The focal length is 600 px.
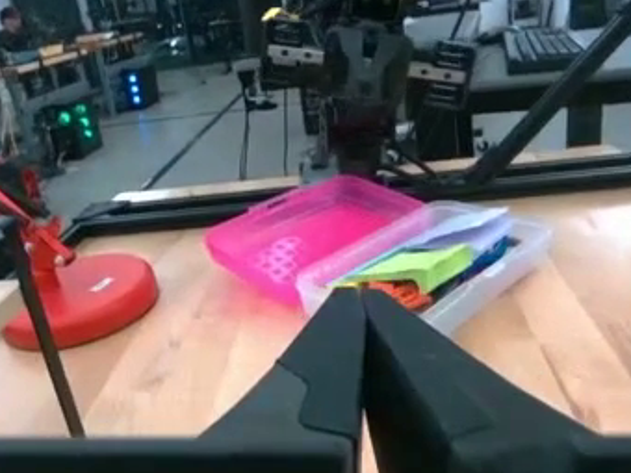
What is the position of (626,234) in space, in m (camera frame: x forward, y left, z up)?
(0.584, -0.301, 0.002)

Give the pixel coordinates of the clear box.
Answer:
[498,260]

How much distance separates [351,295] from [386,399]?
2.4cm

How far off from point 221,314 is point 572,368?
0.959 feet

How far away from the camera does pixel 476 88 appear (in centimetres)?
108.1

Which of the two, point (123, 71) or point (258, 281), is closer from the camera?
point (258, 281)

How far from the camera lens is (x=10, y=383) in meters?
0.482

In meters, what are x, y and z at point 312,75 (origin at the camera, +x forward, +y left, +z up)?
(0.519, 0.003, 0.141)

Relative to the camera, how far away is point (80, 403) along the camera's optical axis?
1.464ft

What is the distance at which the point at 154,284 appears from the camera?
22.95 inches

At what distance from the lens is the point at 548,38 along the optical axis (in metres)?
1.277

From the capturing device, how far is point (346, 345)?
8.2 cm

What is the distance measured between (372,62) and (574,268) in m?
0.257

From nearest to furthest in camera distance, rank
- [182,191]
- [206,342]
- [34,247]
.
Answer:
[206,342] < [34,247] < [182,191]

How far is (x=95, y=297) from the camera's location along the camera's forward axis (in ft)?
1.787

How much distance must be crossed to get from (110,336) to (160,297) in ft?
0.232

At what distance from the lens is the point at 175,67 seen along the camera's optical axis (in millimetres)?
4991
